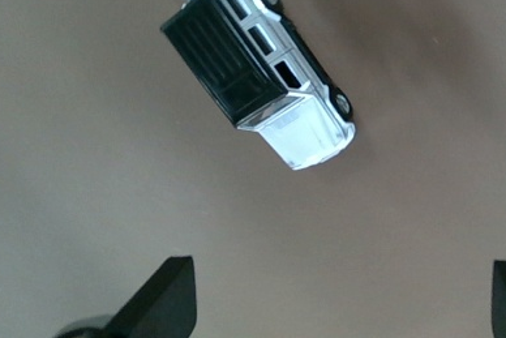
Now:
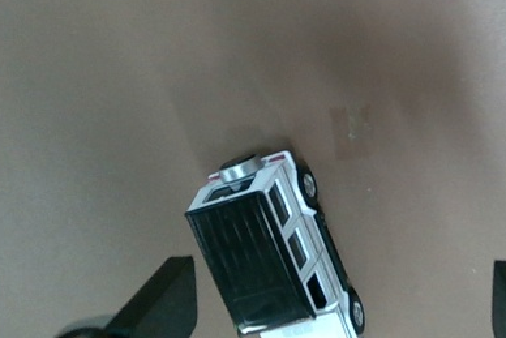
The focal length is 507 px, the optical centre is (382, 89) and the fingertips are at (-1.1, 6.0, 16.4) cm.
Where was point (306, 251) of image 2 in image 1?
[271, 43]
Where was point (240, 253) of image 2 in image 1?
[210, 49]
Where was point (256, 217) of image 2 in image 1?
[213, 13]
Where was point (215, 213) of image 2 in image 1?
[180, 19]
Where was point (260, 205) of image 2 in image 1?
[214, 2]
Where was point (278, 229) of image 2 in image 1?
[236, 22]
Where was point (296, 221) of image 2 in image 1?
[256, 18]
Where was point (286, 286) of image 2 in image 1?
[254, 69]
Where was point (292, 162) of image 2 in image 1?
out of view
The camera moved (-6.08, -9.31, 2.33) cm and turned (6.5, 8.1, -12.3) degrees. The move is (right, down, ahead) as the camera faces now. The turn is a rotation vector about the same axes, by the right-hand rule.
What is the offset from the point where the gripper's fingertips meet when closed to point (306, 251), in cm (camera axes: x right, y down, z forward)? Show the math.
Same point in image 1: (271, 43)
Lens distortion: small
With the camera's turn undone = (271, 43) rotated by (-6.5, -8.1, 12.3) degrees = (201, 68)
Disparity in y = 68 - 251 = -183 px
Pixels from centre = 68 - 89 = -21 px
Depth = (focal length * move down - pixels from centre * move ahead) / disparity = (507 * (-9.31) - (-21) * 2.33) / (-183) = (-4720.17 - (-48.93)) / (-183) = -4671.24 / (-183) = 25.5 cm
Right of the camera = (x - centre x) * depth / focal length = (306 - 382) * 25.5 / 507 = -3.8 cm
Down from the camera = (y - centre y) * depth / focal length = (251 - 89) * 25.5 / 507 = 8.1 cm
Offset = (right, down, depth) - fingertips = (-3.8, 8.1, 25.5) - (-1.1, 6.0, 16.4) = (-2.7, 2.1, 9.1) cm
Would the fingertips close on that exact spot? no
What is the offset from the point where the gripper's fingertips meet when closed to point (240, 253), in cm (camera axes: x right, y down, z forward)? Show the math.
Same point in image 1: (210, 49)
Lens distortion: small
With the camera's turn undone = (210, 49) rotated by (-6.5, -8.1, 12.3) degrees = (135, 60)
Disparity in y = 60 - 253 = -193 px
Pixels from centre = 60 - 89 = -29 px
Depth = (focal length * move down - pixels from centre * move ahead) / disparity = (507 * (-9.31) - (-29) * 2.33) / (-193) = (-4720.17 - (-67.57)) / (-193) = -4652.6 / (-193) = 24.1 cm
Right of the camera = (x - centre x) * depth / focal length = (240 - 382) * 24.1 / 507 = -6.7 cm
Down from the camera = (y - centre y) * depth / focal length = (253 - 89) * 24.1 / 507 = 7.8 cm
Offset = (right, down, depth) - fingertips = (-6.7, 7.8, 24.1) - (-1.1, 6.0, 16.4) = (-5.6, 1.8, 7.7) cm
Would the fingertips close on that exact spot? no
